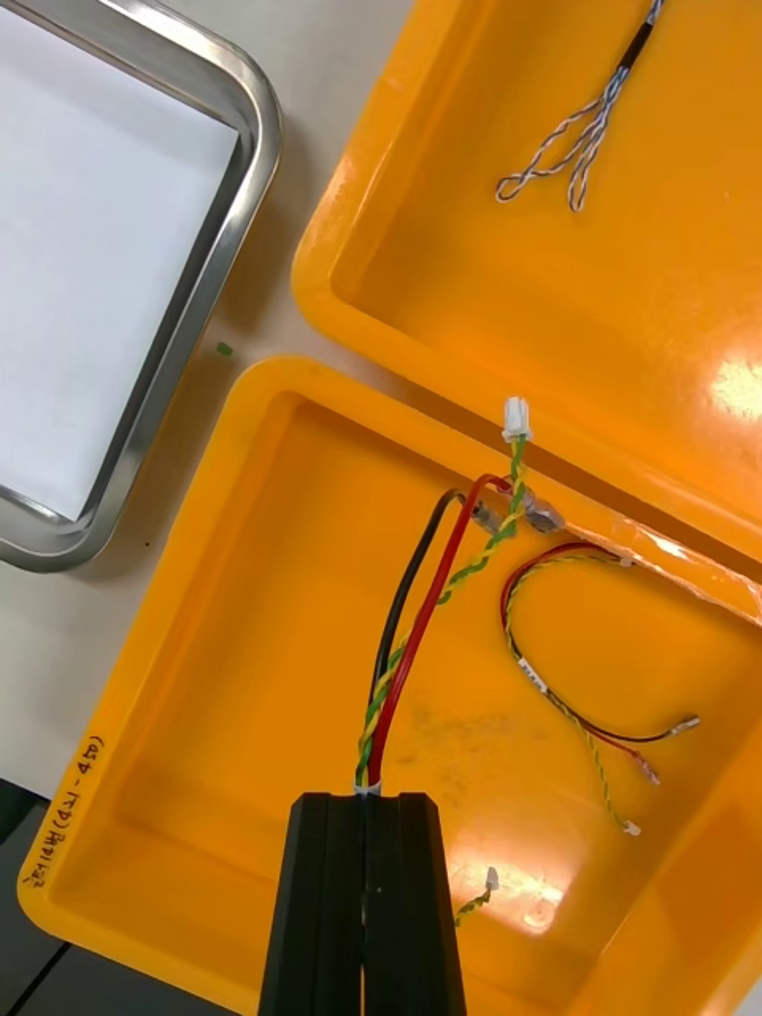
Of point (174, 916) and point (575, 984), point (174, 916) is higher.
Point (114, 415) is 0.0 centimeters above the tabletop.
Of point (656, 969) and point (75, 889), point (75, 889) is higher.
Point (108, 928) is 6.5 centimeters above the tabletop.
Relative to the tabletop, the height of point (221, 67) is 3.4 centimeters.
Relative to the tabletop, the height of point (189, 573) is 6.6 centimeters.
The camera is 32.0 centimeters above the tabletop.
